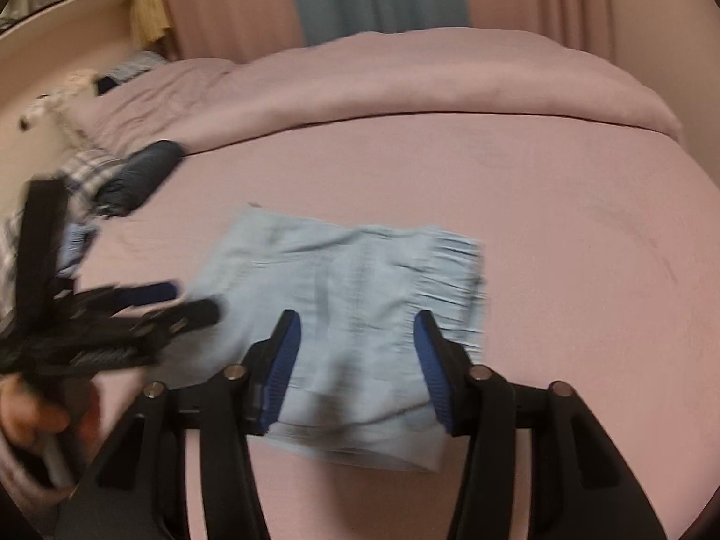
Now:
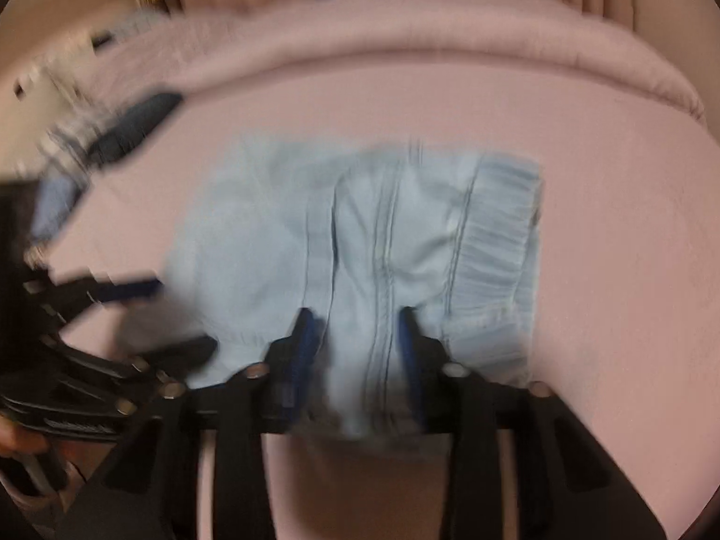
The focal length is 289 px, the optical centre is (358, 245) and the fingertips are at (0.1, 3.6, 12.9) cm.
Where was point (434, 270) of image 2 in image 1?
[393, 324]
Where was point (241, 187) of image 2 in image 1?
[245, 256]
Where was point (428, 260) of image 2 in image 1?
[388, 317]
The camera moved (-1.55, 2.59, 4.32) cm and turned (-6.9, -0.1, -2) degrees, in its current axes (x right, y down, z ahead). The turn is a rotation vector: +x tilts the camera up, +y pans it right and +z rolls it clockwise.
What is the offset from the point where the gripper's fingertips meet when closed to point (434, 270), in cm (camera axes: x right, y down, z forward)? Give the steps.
Match in image 1: (393, 324)
Lens distortion: small
With the camera's turn undone = (393, 324) rotated by (6.9, 0.1, 2) degrees = (391, 289)
Shift in x = 391 - 434 = -43 px
Pixels from centre = 391 - 358 = 33 px
Depth = (focal length * move right - pixels from centre * move ahead) / shift = (289 * (-1.55) - 33 * 4.32) / (-43) = (-447.95 - 142.56) / (-43) = -590.51 / (-43) = 13.7 cm
Right of the camera = (x - centre x) * depth / focal length = (434 - 358) * 13.7 / 289 = 3.6 cm
Down from the camera = (y - centre y) * depth / focal length = (270 - 245) * 13.7 / 289 = 1.2 cm
Offset = (right, down, depth) - fingertips = (3.6, 1.2, 13.7) - (0.1, 3.6, 12.9) = (3.5, -2.4, 0.8) cm
Between the fingers? no
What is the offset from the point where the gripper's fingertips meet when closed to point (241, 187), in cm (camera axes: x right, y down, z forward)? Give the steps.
Match in image 1: (245, 256)
Lens distortion: too large to triangulate
Depth: about 21.3 cm
Right of the camera: about -9.3 cm
Down from the camera: about -4.7 cm
Offset = (right, down, depth) - fingertips = (-9.3, -4.7, 21.3) - (0.1, 3.6, 12.9) = (-9.4, -8.3, 8.4) cm
Between the fingers? no
